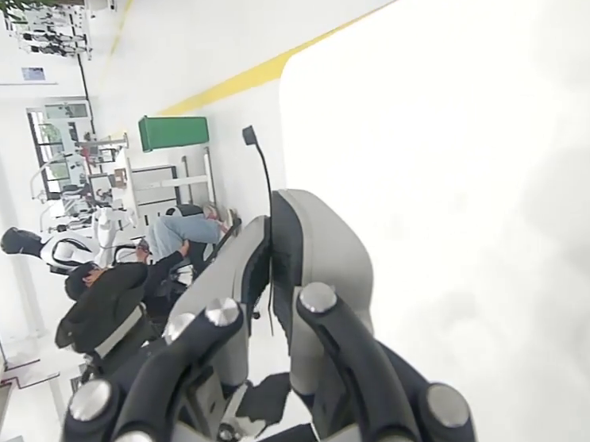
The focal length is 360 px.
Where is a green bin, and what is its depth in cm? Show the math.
Position in the image: (159, 133)
Endpoints: (140, 134), (206, 125)
Apparent size = sqrt((206 - 140)**2 + (134 - 125)**2) = 67 px
Actual size ~ 46.2 cm
Distance from the camera = focal length * actual size / apparent size = 360 * 46.2 / 67 = 248.2 cm
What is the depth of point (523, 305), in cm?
25.3
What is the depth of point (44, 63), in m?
5.463
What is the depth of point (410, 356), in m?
0.360
